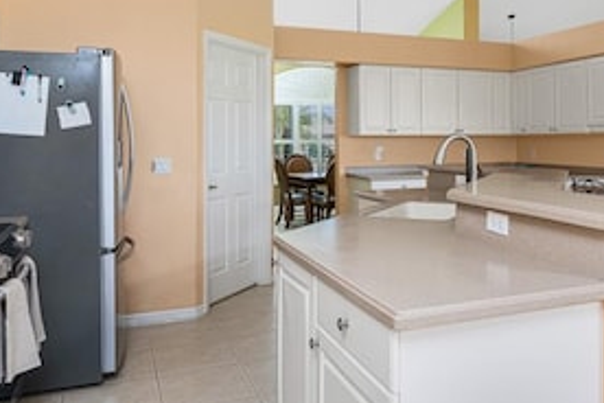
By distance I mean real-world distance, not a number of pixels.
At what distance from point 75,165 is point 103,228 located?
0.35 meters

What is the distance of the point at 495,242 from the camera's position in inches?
79.9

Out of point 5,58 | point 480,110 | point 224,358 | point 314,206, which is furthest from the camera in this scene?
point 314,206

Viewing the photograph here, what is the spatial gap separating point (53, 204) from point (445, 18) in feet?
21.8

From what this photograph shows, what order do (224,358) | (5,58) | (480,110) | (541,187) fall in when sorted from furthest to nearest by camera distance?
(480,110), (224,358), (5,58), (541,187)

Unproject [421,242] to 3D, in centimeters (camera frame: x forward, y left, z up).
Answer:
(218, -44, -14)

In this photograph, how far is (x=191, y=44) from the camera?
416 centimetres

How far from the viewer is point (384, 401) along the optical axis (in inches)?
57.5

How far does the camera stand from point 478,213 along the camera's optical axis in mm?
2151

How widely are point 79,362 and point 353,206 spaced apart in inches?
140

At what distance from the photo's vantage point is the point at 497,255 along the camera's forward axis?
75.3 inches

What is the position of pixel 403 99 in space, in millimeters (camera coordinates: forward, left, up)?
(6286, -1103, 1098)

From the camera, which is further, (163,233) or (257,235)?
(257,235)

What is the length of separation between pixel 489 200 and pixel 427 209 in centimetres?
111

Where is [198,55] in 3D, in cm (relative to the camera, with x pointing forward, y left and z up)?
(419, 70, 102)

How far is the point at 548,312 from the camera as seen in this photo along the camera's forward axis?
1.51m

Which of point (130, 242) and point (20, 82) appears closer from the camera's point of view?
point (20, 82)

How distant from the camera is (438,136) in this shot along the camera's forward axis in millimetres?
6601

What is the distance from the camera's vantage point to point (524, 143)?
685cm

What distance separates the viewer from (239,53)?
4685mm

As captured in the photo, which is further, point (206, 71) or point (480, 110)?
point (480, 110)

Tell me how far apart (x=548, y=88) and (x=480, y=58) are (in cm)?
85

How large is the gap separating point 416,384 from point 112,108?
2.31 metres
